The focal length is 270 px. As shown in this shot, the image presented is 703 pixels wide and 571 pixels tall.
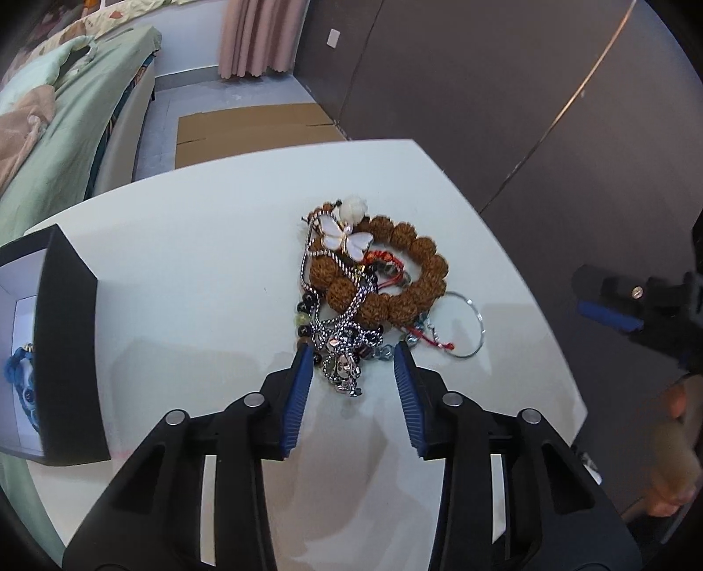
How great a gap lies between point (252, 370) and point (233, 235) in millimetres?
90

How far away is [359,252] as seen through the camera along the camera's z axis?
161mm

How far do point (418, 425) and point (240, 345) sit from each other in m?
0.11

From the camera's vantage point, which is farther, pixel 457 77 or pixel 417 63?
pixel 417 63

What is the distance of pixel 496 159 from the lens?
0.53 metres

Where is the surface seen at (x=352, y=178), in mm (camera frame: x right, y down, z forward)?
(1, -90, 225)

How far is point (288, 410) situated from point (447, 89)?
0.79 meters

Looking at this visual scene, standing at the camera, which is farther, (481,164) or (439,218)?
(481,164)

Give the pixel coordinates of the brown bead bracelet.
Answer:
(429, 286)

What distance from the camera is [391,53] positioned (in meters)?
0.65

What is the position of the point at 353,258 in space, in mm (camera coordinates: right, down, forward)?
(1, -13, 156)

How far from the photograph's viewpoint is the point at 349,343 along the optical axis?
0.14 meters

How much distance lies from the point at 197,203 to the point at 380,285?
146mm

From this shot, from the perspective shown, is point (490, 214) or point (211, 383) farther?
point (490, 214)

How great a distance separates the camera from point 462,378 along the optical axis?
16.3 centimetres

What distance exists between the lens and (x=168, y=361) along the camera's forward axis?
119mm

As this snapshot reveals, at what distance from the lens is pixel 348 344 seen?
13.7 cm

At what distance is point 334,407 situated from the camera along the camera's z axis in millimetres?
136
